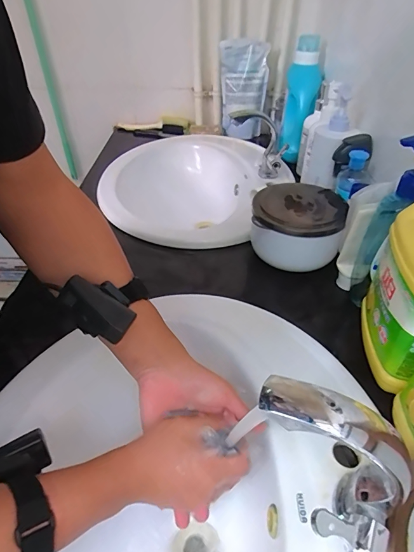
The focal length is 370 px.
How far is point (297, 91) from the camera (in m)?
0.90
